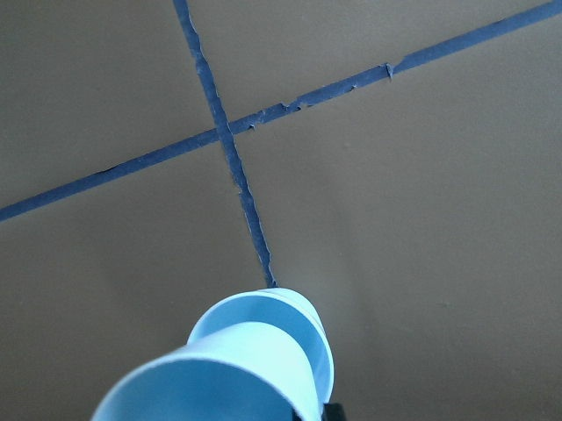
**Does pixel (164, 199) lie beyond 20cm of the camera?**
Yes

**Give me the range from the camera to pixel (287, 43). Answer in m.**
About 0.296m

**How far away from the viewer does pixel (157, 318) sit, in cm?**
About 30.2cm

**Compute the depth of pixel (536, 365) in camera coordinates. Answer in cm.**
About 26.6cm

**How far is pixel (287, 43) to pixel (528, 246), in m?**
About 0.218m

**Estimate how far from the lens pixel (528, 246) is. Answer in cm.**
About 26.9cm

